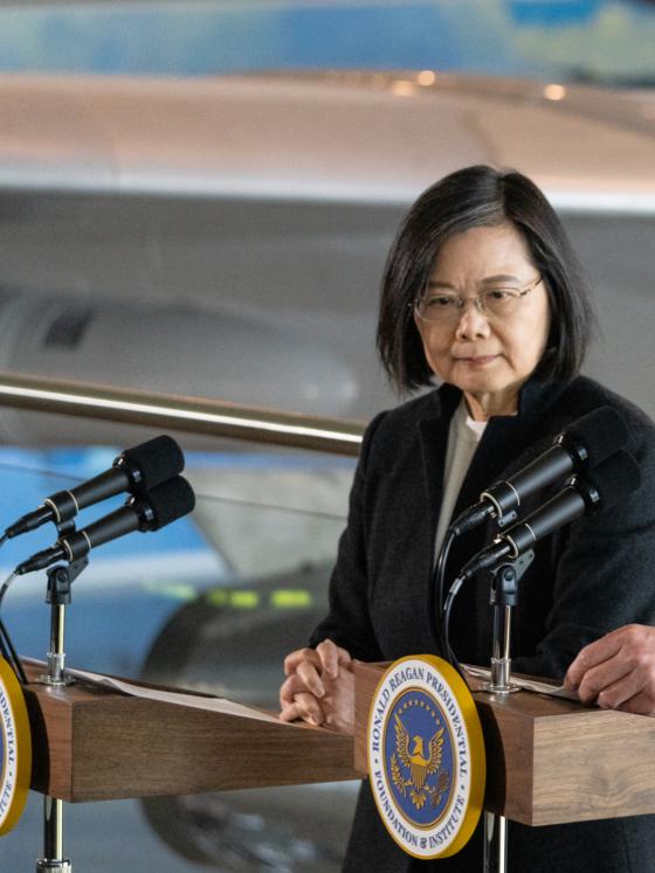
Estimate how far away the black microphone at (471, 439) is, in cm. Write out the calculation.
Edge pixels: (439, 532), (596, 412)
Actual size across the view: about 16.8 cm
Size in the image = sqrt((596 - 439)^2 + (532 - 412)^2) = 198 px
Focal length: about 8130 px
Depth = focal length * actual size / size in the image = 8130 * 16.8 / 198 = 689.8 cm
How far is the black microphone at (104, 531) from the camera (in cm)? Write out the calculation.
Edge pixels: (14, 567), (194, 495)
Actual size across the view: about 17.2 cm
Size in the image = sqrt((194 - 14)^2 + (567 - 495)^2) = 194 px
Depth = focal length * actual size / size in the image = 8130 * 17.2 / 194 = 720.8 cm
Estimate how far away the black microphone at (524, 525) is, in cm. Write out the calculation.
Edge pixels: (442, 610), (618, 447)
Actual size across the view: about 20.4 cm
Size in the image = sqrt((618 - 442)^2 + (610 - 447)^2) = 240 px
Depth = focal length * actual size / size in the image = 8130 * 20.4 / 240 = 691.0 cm
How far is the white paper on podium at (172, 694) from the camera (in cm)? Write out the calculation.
Edge pixels: (67, 675), (272, 715)
Actual size across the view: about 18.3 cm
Size in the image = sqrt((272 - 67)^2 + (715 - 675)^2) = 209 px
Depth = focal length * actual size / size in the image = 8130 * 18.3 / 209 = 711.9 cm
